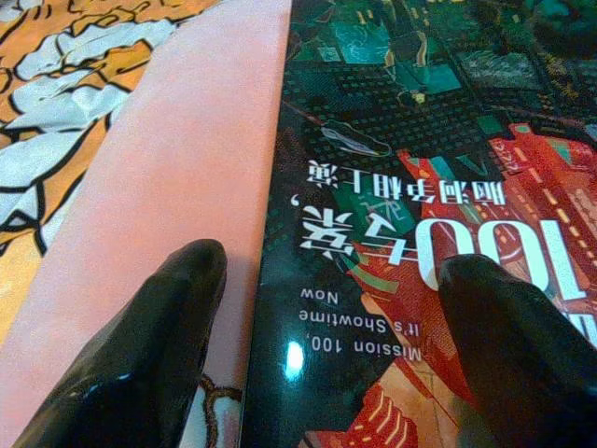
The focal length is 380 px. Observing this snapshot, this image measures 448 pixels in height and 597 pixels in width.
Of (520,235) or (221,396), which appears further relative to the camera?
(520,235)

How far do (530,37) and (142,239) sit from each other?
0.182 metres

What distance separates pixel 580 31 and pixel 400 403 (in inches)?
7.10

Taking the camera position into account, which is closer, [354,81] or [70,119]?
[354,81]

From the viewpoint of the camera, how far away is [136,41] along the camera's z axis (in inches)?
19.05

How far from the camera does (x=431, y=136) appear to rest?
14.0 centimetres

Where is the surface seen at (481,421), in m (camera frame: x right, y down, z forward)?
(0.040, 0.044, 0.087)

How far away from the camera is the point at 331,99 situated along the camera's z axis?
0.490 ft

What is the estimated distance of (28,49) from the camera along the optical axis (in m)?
0.530

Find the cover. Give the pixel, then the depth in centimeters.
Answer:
[392,140], 14.0 centimeters

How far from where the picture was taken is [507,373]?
0.070 meters

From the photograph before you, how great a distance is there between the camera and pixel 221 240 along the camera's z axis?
0.121m

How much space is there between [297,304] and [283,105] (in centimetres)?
8.0

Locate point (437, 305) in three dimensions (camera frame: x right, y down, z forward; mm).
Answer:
(37, 21, 106)

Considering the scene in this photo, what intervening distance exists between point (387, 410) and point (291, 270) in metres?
0.044

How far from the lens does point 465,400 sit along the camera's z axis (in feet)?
0.305

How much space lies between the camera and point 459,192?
0.424 feet

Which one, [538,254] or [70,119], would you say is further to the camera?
[70,119]
